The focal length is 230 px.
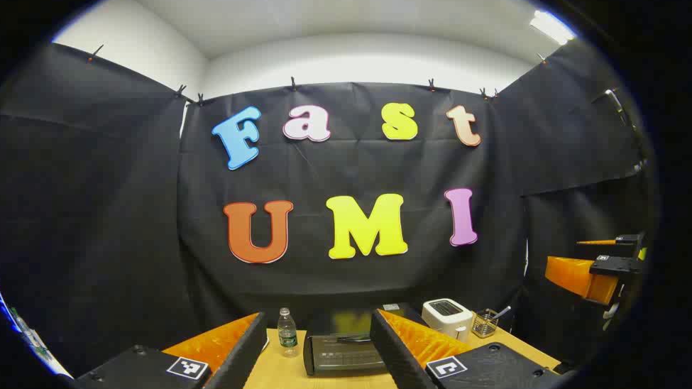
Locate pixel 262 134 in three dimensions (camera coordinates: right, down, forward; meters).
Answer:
(-0.367, -0.314, 0.937)

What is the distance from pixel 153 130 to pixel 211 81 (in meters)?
0.946

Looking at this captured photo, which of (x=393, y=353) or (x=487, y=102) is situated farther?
(x=487, y=102)

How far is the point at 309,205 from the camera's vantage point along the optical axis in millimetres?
909

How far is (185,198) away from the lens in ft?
2.654

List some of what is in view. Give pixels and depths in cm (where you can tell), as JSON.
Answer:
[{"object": "green label", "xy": [287, 332], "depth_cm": 54.4}, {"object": "black boxy electric oven", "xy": [341, 353], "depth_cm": 43.0}, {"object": "small wire-mesh holder", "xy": [485, 324]}]

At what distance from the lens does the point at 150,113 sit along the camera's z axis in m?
0.651

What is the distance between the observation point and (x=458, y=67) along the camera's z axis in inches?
48.61

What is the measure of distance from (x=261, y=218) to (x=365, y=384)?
2.567ft

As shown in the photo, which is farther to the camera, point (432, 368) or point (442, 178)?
point (442, 178)

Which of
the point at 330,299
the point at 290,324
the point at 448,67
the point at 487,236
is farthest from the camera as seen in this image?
the point at 448,67

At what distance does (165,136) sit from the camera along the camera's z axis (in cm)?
73.6

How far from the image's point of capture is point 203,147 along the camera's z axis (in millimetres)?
884

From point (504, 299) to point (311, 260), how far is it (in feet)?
3.369

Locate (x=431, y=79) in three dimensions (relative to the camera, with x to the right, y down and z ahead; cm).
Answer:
(51.2, -76.8, 110.0)

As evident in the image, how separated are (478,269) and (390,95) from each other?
1.057 meters

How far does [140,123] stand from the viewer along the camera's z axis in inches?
23.79

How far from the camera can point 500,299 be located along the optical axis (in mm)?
844
